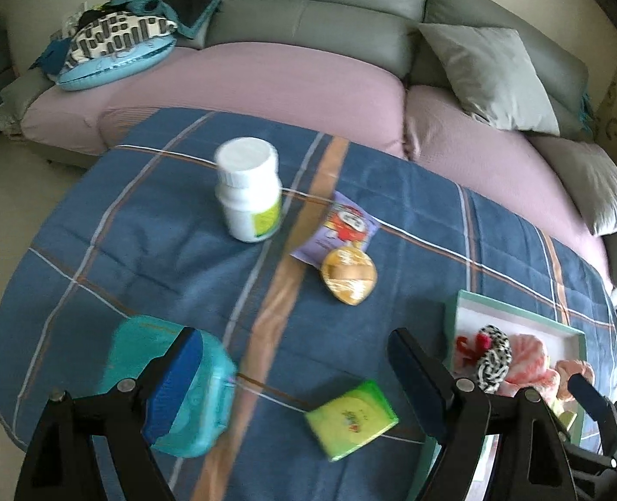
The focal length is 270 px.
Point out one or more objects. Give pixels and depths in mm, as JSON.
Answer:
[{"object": "green packet", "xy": [351, 419], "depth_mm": 173}, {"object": "blue plaid table", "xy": [403, 187], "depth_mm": 338}, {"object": "teal pouch", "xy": [202, 401], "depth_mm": 121}]

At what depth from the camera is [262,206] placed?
23.1 cm

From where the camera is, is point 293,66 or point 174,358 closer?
point 174,358

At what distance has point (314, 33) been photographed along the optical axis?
0.663m

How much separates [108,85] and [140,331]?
2.797 ft

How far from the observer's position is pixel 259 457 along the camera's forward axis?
16.2 cm

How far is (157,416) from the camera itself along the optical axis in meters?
0.060

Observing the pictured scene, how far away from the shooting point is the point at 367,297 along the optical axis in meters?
0.252

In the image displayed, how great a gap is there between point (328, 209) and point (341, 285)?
0.091m

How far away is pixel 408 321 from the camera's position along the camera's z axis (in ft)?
0.798

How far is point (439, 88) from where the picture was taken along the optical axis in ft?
2.241

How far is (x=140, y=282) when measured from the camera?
22.9cm

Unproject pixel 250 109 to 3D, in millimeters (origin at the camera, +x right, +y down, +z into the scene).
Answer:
(-103, -261, 434)

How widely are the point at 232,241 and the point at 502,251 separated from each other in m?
0.363

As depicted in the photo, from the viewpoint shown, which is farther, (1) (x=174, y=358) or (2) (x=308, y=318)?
(2) (x=308, y=318)

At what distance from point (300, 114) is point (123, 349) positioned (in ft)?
1.474

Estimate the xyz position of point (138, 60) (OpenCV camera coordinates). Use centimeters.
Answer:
(-50.9, -59.9, 53.4)
